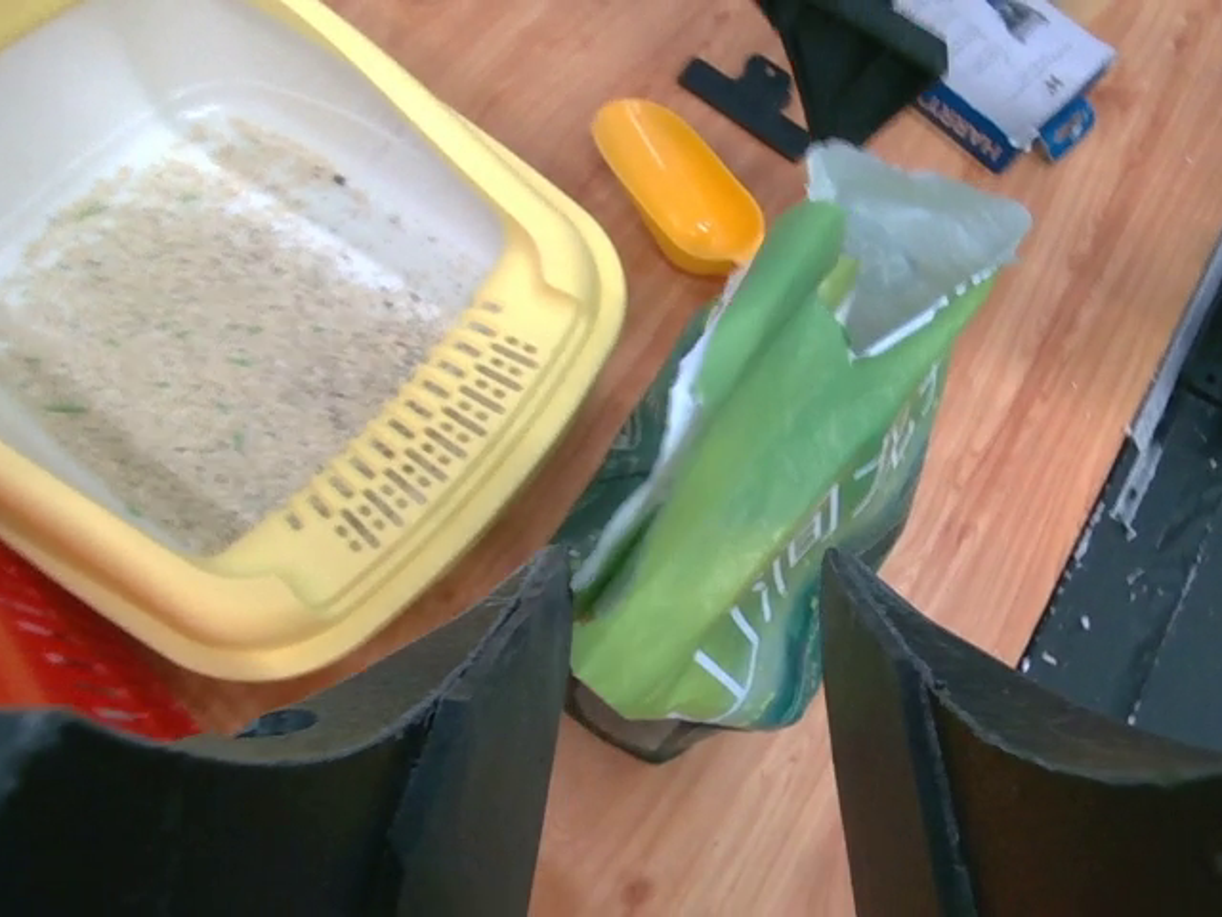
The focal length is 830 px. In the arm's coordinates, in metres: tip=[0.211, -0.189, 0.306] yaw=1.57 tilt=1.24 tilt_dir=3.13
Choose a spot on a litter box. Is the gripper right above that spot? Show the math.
Litter box: at (451, 478)
Spot straight below the gripper: (682, 636)
Offset right in the image ≈ -0.099 m
Offset up in the image ≈ 0.084 m
Image right, in the arm's axes = (cos(yaw), sin(yaw)) = (cos(1.57), sin(1.57)) = (0.001, 1.000)
Image up, in the arm's axes = (-sin(yaw), cos(yaw)) = (-1.000, 0.001)
Move = offset right * image right + offset up * image up = -0.099 * (0.001, 1.000) + 0.084 * (-1.000, 0.001) = (-0.084, -0.099) m
New position = tip + move = (0.211, -0.189) + (-0.084, -0.099) = (0.127, -0.288) m
Distance to move = sqrt((-0.084)^2 + (-0.099)^2) = 0.130 m
Lined up (within 0.02 m)? 0.130 >= 0.02, so no
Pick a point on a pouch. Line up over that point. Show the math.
Pouch: at (776, 478)
Spot straight below the gripper: (682, 636)
Offset right in the image ≈ 0.027 m
Offset up in the image ≈ 0.046 m
Image right, in the arm's axes = (cos(yaw), sin(yaw)) = (cos(1.57), sin(1.57)) = (0.001, 1.000)
Image up, in the arm's axes = (-sin(yaw), cos(yaw)) = (-1.000, 0.001)
Move = offset right * image right + offset up * image up = 0.027 * (0.001, 1.000) + 0.046 * (-1.000, 0.001) = (-0.046, 0.027) m
New position = tip + move = (0.211, -0.189) + (-0.046, 0.027) = (0.165, -0.162) m
Distance to move = sqrt((-0.046)^2 + 0.027^2) = 0.053 m
Lined up before the move (within 0.02 m)? 0.053 >= 0.02, so no
